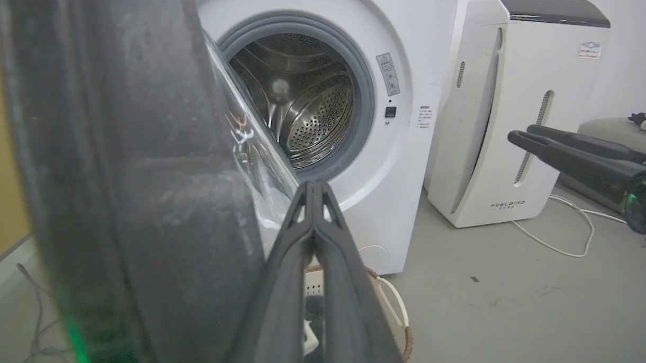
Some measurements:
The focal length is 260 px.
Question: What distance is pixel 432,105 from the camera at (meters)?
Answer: The depth of pixel 432,105 is 0.514m.

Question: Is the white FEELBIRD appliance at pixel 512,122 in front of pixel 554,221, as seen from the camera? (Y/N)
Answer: Y

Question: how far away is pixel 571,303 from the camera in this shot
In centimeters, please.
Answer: In this image, the depth of pixel 571,303 is roughly 67.6cm.

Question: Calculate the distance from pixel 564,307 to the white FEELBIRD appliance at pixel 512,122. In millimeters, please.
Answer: The distance from pixel 564,307 to the white FEELBIRD appliance at pixel 512,122 is 521mm.

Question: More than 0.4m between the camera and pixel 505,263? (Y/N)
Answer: Y

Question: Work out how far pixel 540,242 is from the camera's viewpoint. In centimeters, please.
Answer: Along the camera's viewing axis, pixel 540,242 is 89.3cm out.

